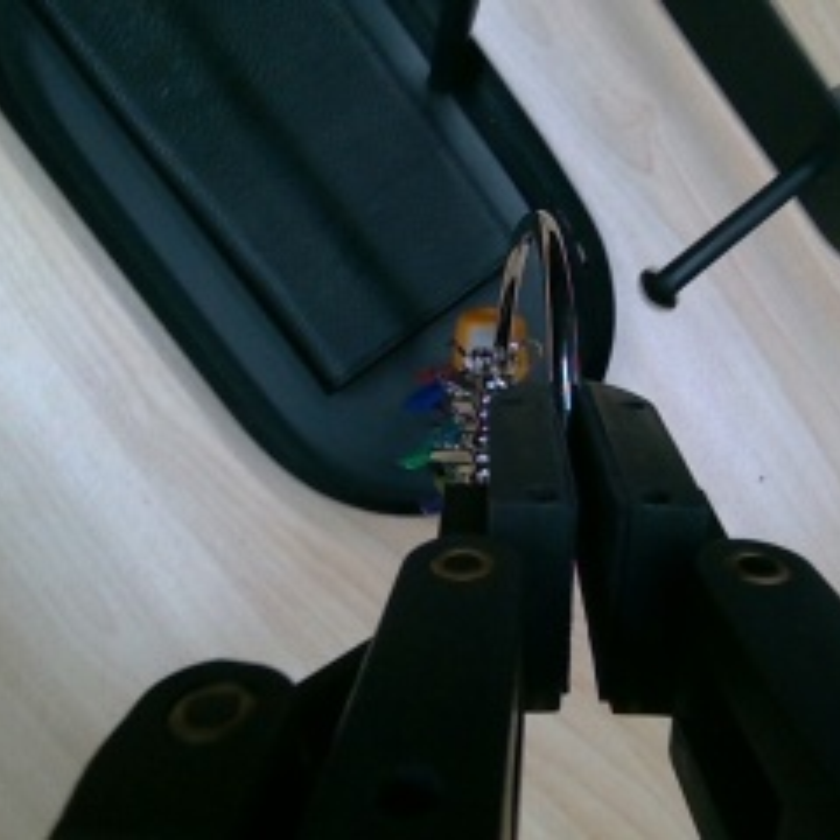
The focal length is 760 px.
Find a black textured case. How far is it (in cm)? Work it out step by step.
Location: (299, 180)
Endpoints: (141, 289), (468, 43)
Apparent span = √((468 - 141)² + (289 - 43)²) = 409 px
Physical span ≈ 15.6 cm
Distance = focal length × physical span / apparent span = 760 × 15.6 / 409 = 29.0 cm
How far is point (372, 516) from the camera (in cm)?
31.4
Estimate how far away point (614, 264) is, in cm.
32.6
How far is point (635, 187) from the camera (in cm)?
32.5
